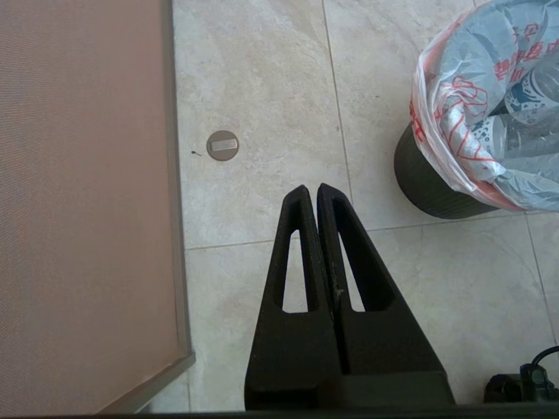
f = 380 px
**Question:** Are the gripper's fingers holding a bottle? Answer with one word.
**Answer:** No

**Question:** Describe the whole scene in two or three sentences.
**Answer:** A black two-fingered gripper points out over a pale tiled floor. A dark bin lined with a plastic bag with red markings stands at the upper right, holding clear plastic bottles. A large flat brownish-pink surface with a grey edge fills the left side, and a small round brown fitting is on the floor beside it.

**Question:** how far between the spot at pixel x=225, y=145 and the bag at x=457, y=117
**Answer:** About 42.1 cm.

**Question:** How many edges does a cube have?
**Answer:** Twelve edges

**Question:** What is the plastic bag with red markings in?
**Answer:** The plastic bag is in the dark bin, lining it.

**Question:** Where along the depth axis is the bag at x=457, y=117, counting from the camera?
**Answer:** About 39.7 cm.

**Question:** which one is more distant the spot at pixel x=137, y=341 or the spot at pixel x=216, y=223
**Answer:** The spot at pixel x=216, y=223.

